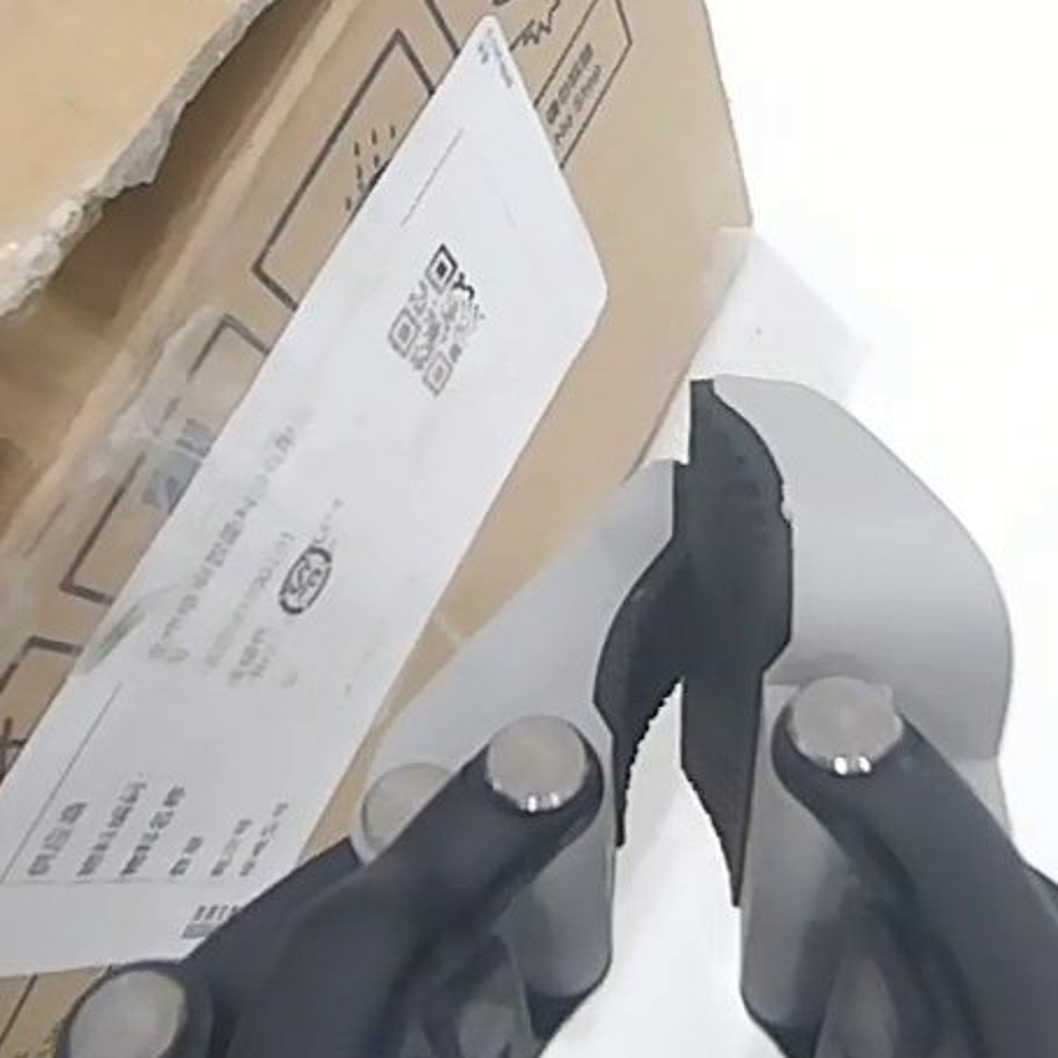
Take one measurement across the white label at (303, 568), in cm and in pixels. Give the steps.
Actual size ≈ 12.9 cm
Edge pixels: (45, 973), (560, 168)
Apparent size = √((560 − 45)² + (973 − 168)²) = 956 px
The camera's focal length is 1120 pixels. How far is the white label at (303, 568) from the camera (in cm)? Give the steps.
Depth = focal length × actual size ÷ apparent size = 1120 × 12.9 ÷ 956 = 15.1 cm
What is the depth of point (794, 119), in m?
0.29
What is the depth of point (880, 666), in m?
0.09
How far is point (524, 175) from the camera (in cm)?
16.7
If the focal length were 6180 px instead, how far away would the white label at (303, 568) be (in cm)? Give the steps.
Depth = focal length × actual size ÷ apparent size = 6180 × 12.9 ÷ 956 = 83.4 cm
